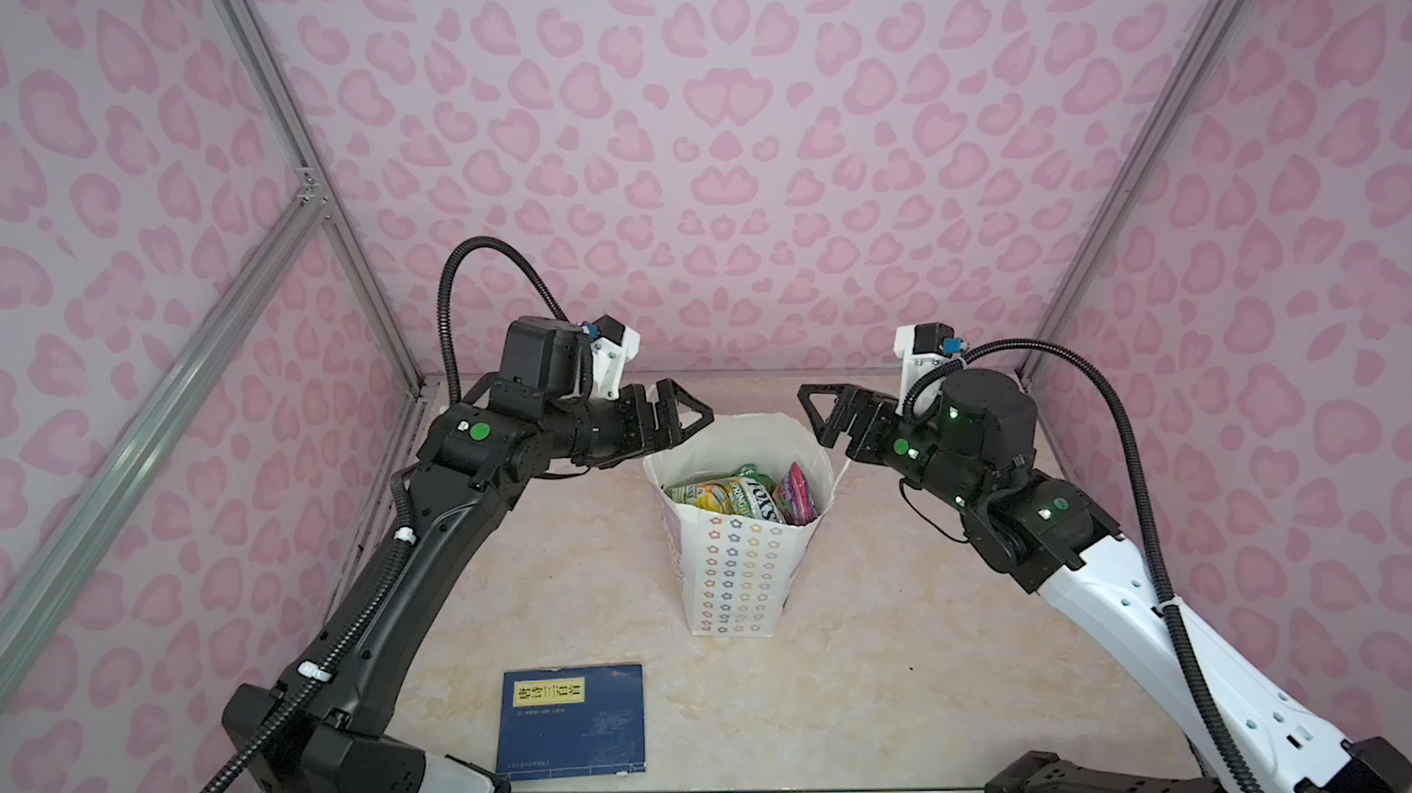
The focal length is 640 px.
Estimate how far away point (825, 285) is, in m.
1.121
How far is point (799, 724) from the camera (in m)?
0.833
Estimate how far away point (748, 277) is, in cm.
110.5
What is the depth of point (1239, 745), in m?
0.410
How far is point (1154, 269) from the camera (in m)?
0.955
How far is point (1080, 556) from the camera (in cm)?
47.7
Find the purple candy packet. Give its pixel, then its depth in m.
(795, 503), 0.795 m
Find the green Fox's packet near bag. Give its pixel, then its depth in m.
(735, 492), 0.843 m
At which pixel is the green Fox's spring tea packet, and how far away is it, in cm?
(752, 492), 84.2 cm
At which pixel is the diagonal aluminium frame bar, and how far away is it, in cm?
(195, 356), 70.2 cm
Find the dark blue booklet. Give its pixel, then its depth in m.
(591, 716), 0.827 m
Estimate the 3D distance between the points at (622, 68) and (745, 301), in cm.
42.7
